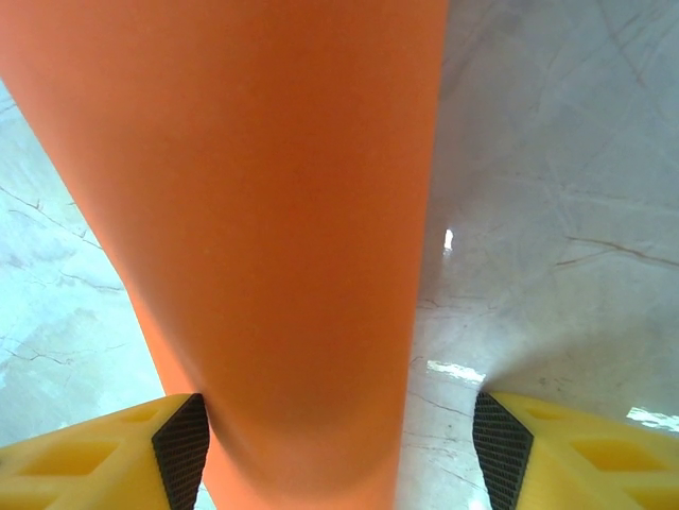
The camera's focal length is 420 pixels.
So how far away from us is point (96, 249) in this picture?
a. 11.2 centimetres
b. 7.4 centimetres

a. 11.2 centimetres

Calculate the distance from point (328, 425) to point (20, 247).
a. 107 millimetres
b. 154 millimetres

a. 107 millimetres

